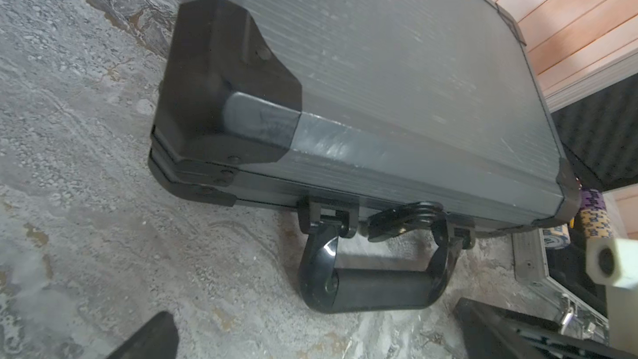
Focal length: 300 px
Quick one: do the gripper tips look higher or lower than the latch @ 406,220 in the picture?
Lower
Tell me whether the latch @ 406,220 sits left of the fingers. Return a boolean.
False
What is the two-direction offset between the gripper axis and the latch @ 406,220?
5.2 centimeters to the right and 2.9 centimeters down
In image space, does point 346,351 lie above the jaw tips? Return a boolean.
False
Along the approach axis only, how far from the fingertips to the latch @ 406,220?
8.4 centimeters
